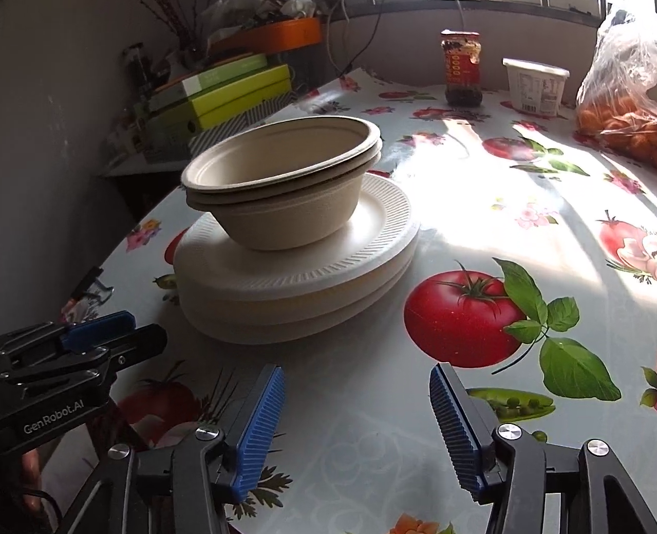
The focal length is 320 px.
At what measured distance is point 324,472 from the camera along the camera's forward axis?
0.375 ft

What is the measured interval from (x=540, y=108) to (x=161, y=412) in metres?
0.606

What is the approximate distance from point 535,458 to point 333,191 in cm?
14.9

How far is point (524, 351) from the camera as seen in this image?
13.3cm

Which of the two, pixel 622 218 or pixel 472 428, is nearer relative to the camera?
pixel 472 428

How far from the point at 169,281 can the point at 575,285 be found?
305 mm

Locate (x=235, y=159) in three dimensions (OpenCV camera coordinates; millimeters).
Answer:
(-75, -86, 233)

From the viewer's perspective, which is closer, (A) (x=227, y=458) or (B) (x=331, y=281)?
(A) (x=227, y=458)

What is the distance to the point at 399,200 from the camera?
222mm

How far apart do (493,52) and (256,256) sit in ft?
2.298

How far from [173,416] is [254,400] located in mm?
95

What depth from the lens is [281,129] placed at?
0.243 metres

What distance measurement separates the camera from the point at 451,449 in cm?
8.0

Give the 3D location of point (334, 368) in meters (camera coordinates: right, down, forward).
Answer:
(0.002, 0.051, 0.153)

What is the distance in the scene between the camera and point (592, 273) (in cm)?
15.5

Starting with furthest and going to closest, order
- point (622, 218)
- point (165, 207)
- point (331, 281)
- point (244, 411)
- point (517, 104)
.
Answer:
point (517, 104)
point (165, 207)
point (622, 218)
point (331, 281)
point (244, 411)

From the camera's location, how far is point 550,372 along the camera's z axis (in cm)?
12.0

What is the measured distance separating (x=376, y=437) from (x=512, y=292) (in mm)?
113

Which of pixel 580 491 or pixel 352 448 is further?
pixel 352 448

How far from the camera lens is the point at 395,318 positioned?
0.552 feet

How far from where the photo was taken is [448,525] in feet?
0.278

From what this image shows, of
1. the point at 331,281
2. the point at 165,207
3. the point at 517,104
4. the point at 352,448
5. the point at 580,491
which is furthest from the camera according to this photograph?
the point at 517,104

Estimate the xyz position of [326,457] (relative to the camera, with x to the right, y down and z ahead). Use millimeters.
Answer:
(-2, 82, 120)
